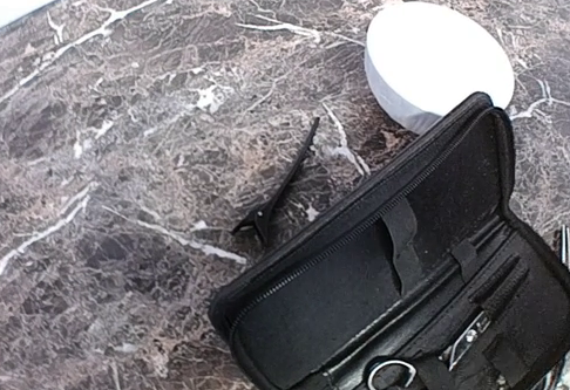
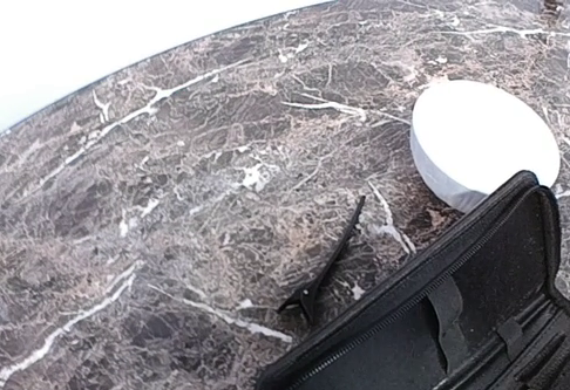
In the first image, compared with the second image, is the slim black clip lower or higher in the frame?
higher
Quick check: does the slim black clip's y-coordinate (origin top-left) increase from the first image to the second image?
yes
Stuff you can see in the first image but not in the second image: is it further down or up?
down
